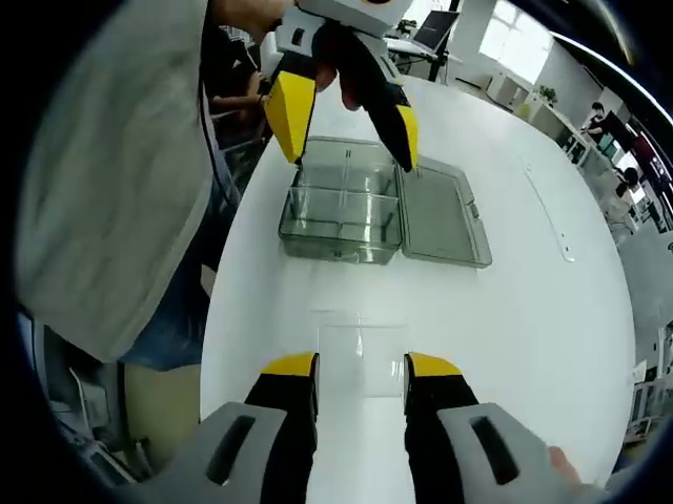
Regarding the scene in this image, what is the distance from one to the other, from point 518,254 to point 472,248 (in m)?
0.115

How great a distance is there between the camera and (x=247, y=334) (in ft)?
0.627

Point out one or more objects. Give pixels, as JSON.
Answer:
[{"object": "thin pale strip", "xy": [546, 215]}]

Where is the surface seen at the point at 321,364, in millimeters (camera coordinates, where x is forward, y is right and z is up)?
(188, -30, -102)

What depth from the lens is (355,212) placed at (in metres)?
0.271

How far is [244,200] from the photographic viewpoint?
26.4 centimetres

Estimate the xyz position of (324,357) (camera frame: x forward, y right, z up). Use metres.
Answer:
(0.192, -0.027, -0.096)

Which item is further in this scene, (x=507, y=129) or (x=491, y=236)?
(x=507, y=129)

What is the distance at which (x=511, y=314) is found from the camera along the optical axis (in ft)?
0.758

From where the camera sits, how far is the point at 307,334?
0.656 feet

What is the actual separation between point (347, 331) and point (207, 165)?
0.825ft

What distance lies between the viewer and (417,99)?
0.491 meters

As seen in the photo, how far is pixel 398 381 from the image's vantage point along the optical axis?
7.36 inches

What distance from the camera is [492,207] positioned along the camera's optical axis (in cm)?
31.5

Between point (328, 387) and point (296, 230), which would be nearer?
point (328, 387)

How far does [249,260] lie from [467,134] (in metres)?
0.529

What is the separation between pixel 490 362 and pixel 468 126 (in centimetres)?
55.0

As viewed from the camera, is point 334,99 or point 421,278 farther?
point 334,99
